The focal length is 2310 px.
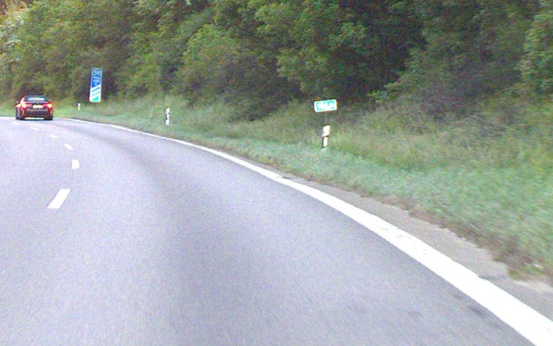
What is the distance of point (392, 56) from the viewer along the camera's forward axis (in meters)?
68.4

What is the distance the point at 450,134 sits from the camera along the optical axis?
47.3 meters

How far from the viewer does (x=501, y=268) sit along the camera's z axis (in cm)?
2033

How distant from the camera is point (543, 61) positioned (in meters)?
50.8

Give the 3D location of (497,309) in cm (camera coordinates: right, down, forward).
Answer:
(160, 98, 1674)

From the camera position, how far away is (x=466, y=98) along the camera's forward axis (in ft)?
179

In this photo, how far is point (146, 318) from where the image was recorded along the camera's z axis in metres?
15.7

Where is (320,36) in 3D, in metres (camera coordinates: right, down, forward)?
(1.30, -4.06, 68.61)

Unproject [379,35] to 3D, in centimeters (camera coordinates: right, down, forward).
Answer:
(295, -392, 6611)

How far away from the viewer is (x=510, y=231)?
891 inches

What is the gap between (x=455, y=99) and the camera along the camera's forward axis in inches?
2188

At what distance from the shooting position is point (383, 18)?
2696 inches
